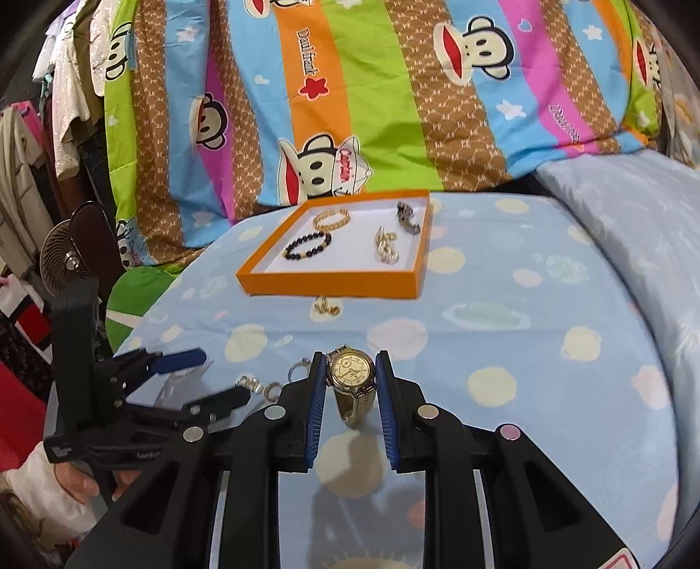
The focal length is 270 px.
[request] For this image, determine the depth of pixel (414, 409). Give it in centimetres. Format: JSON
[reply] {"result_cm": 7.9}
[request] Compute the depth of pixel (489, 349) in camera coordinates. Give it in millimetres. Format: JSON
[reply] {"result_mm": 181}
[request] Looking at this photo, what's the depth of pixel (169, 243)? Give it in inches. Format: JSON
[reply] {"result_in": 24.1}
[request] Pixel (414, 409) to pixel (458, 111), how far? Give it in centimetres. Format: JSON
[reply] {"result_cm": 56.0}
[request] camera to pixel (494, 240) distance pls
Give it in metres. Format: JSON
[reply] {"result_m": 0.278}
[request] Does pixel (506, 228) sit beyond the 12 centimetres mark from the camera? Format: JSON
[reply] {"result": true}
